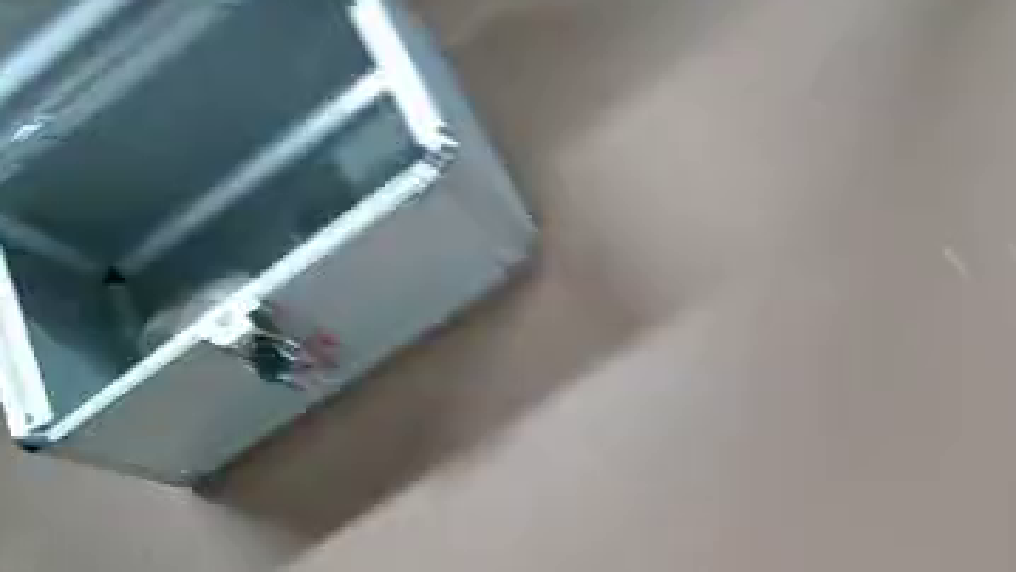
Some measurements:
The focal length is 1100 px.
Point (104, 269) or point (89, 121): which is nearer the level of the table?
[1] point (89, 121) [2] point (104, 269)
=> [2] point (104, 269)
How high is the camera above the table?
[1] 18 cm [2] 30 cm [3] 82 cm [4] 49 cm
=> [4] 49 cm
